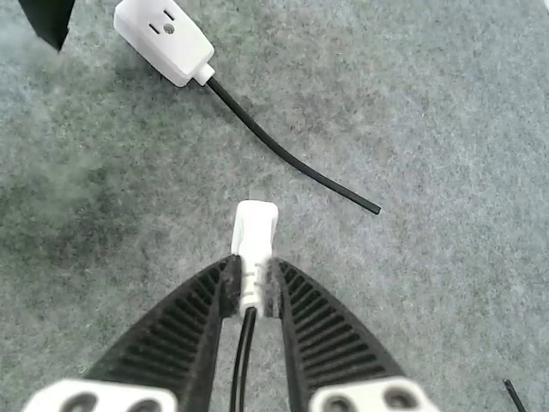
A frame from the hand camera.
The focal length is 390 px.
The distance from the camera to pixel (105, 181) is 208 mm.
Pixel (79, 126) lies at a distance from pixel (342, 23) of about 184 mm.
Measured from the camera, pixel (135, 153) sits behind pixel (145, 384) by 137 mm.
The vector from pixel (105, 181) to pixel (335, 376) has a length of 171 mm.
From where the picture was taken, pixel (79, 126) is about 208 mm away.
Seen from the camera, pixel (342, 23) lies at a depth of 271 mm.
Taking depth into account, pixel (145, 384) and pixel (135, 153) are 161 mm apart.
